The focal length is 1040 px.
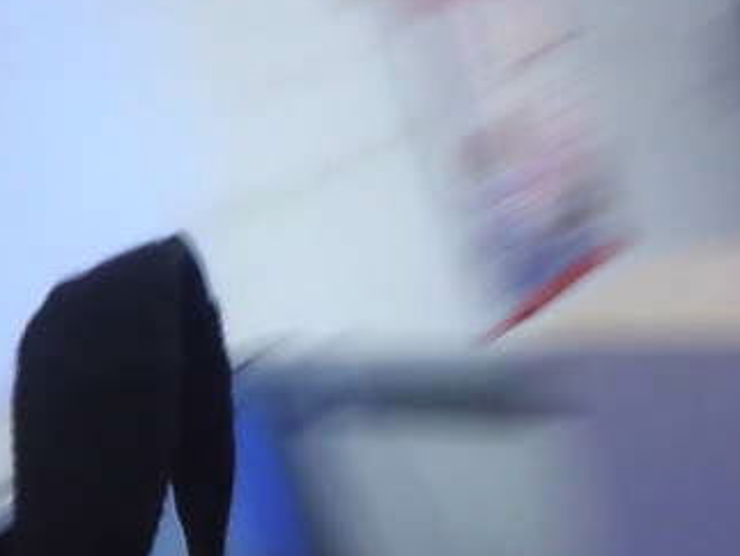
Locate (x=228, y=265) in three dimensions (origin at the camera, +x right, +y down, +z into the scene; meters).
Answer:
(-0.114, -0.010, 0.834)

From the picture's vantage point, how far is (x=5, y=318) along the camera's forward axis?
664mm

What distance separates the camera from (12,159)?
676mm

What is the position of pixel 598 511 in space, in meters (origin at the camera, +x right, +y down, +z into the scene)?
(0.094, 0.096, 0.439)

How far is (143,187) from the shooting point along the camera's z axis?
2.514 ft

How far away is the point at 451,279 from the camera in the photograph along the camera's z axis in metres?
1.079

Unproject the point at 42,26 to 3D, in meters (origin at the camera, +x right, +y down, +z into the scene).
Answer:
(-0.222, -0.171, 0.701)

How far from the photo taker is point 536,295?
1196 millimetres

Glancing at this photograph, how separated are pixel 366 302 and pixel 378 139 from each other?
157mm

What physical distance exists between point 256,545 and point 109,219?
10.00 inches

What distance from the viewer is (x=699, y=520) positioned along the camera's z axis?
41.4 centimetres

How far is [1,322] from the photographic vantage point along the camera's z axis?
2.169 ft

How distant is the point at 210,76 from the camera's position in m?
0.825

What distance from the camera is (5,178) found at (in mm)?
671
